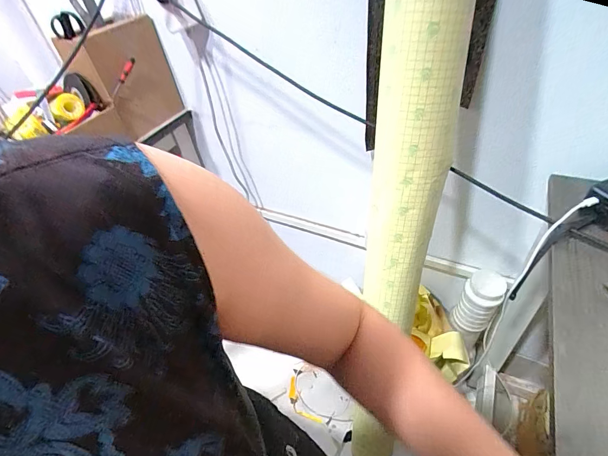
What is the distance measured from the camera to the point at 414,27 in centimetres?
39.7

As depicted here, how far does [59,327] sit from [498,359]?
0.980 m

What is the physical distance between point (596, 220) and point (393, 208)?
28.1cm

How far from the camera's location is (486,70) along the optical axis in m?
0.548

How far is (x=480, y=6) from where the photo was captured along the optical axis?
0.492 m

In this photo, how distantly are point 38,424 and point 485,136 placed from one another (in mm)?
685

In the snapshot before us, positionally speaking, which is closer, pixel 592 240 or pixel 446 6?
pixel 446 6

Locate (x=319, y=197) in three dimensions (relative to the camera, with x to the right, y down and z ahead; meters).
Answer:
(0.043, -0.084, 0.955)

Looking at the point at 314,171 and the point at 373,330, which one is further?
the point at 314,171

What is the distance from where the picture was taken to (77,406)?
0.473 ft

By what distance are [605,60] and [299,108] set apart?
50.8cm

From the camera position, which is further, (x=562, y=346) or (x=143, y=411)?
(x=562, y=346)

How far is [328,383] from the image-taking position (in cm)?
106.7

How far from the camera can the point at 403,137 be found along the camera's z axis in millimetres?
467

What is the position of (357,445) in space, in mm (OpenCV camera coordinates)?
(148, 598, 943)

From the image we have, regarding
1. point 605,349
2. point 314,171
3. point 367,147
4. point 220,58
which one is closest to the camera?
point 605,349

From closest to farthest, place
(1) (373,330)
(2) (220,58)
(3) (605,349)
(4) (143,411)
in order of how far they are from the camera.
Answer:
1. (4) (143,411)
2. (1) (373,330)
3. (3) (605,349)
4. (2) (220,58)

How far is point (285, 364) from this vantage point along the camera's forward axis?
44.19 inches

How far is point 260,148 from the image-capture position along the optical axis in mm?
922

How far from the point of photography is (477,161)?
64.7 cm

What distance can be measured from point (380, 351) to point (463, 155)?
0.486m

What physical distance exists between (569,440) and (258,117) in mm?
795

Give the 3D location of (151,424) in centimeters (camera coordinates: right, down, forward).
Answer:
(-7.4, 9.6, 16.7)
